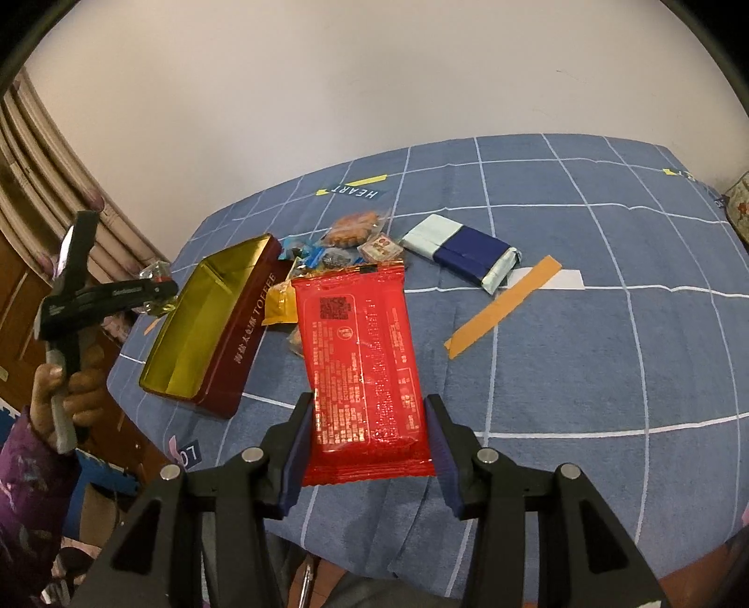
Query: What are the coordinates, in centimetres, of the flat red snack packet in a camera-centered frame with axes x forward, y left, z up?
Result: (12.5, 0.3, -1.7)
